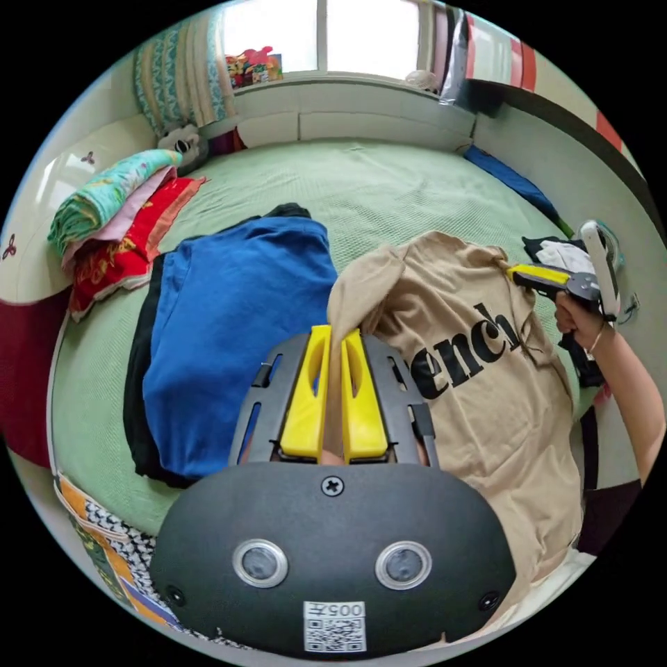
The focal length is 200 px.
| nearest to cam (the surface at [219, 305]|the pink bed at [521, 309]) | No pink bed in this image |
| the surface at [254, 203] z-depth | 41 cm |
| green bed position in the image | [361, 180] |
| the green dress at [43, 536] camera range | Not in this picture |
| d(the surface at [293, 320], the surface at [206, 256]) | 15 cm |
